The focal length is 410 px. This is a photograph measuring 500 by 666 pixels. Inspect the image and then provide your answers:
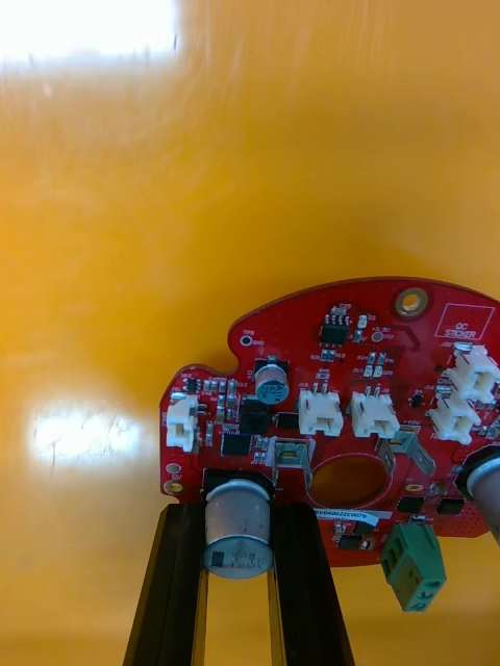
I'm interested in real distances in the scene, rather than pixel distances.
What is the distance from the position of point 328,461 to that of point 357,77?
0.078 metres

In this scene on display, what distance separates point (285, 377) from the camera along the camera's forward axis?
81 millimetres

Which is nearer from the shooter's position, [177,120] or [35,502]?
[177,120]

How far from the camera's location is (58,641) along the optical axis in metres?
0.132

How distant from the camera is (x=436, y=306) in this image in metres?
0.076

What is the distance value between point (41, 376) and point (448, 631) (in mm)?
157

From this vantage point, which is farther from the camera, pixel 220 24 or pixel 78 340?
pixel 78 340

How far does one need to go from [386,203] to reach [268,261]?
0.087 feet

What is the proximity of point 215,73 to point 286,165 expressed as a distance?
0.067 ft

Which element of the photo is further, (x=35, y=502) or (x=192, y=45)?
(x=35, y=502)

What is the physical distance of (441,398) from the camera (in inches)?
3.33

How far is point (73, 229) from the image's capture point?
81 millimetres

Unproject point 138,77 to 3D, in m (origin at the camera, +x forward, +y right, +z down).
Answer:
(0.071, -0.018, -0.043)

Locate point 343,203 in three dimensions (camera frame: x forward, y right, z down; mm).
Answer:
(82, 21, -24)

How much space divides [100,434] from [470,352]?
0.085 metres

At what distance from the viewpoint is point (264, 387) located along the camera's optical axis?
3.19 inches

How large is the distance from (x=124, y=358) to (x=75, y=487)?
42mm

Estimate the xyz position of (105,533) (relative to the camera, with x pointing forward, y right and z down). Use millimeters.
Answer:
(114, -38, 59)

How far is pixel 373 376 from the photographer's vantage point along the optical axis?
0.271 feet

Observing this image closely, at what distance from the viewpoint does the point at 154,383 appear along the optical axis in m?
0.095

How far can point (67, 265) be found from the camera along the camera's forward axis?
0.084m

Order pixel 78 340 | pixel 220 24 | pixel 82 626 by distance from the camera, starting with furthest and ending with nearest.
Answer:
pixel 82 626, pixel 78 340, pixel 220 24

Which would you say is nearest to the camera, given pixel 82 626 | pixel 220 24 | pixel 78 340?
pixel 220 24
